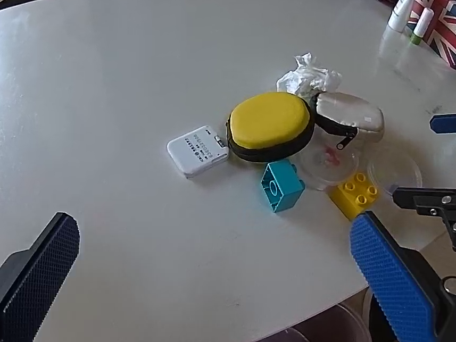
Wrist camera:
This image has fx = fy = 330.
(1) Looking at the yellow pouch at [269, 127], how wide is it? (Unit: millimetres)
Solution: ~76 mm
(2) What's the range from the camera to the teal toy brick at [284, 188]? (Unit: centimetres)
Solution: ~24.8 cm
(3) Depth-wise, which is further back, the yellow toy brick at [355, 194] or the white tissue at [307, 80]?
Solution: the white tissue
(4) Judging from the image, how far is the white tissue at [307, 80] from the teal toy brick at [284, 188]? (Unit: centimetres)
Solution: ~14.0 cm
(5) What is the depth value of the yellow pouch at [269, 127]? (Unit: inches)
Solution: ~10.6 in
